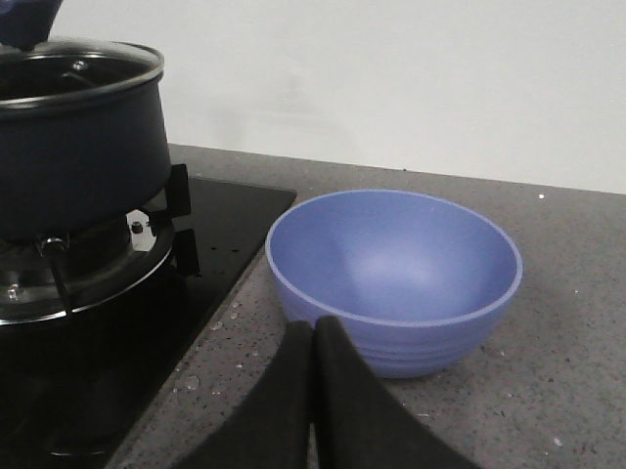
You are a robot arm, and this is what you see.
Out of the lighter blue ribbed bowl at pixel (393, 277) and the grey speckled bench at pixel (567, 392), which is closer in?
Looks like the grey speckled bench.

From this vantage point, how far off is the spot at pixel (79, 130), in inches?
I'd say 11.0 inches.

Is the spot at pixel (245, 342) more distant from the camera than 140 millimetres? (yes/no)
Yes.

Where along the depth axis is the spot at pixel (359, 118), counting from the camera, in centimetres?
57.6 centimetres or so.

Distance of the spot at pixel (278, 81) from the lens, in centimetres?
57.7 centimetres, roughly.

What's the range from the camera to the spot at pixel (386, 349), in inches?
It's 9.1 inches away.

